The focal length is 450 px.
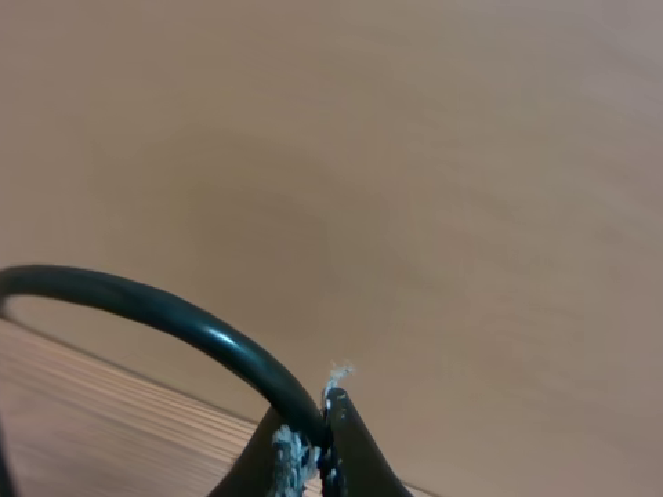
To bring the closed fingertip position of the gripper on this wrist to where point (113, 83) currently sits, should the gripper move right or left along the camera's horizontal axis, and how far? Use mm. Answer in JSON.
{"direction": "left", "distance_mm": 120}

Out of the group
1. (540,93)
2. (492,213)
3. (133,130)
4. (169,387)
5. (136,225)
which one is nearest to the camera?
(540,93)

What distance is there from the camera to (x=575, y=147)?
0.679 feet

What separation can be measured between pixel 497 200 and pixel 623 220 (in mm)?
60

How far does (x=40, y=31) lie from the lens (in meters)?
0.241

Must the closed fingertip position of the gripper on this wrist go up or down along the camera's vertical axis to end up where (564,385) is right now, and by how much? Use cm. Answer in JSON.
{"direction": "down", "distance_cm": 6.2}

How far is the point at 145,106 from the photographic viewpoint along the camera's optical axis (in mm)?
255

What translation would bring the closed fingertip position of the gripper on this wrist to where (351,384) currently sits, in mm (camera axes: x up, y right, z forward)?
(-81, 20, 285)

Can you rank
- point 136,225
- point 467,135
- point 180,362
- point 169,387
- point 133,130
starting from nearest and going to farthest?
point 467,135 → point 133,130 → point 136,225 → point 180,362 → point 169,387

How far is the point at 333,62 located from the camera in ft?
0.696

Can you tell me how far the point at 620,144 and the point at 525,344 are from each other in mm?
146

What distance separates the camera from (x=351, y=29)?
0.201 m

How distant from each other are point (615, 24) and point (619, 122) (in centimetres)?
4.1

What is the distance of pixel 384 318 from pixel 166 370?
0.840ft

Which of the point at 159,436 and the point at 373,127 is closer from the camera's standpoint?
the point at 373,127

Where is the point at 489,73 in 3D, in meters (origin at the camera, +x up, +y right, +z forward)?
(0.076, 0.069, 0.197)

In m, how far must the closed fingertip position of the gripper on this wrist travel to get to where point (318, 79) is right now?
0.170

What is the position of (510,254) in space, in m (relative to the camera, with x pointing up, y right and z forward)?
(-0.004, 0.101, 0.255)

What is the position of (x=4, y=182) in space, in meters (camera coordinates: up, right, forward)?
(0.050, -0.248, 0.332)

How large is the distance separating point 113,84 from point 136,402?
0.329 m

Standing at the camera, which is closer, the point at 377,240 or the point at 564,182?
the point at 564,182

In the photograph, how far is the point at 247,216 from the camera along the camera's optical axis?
0.944 ft

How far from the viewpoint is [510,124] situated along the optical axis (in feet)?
0.683

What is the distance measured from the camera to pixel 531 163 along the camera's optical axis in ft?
0.715

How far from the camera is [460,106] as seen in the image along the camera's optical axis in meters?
0.209

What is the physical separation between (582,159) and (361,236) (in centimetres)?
12.2

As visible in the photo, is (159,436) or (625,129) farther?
(159,436)
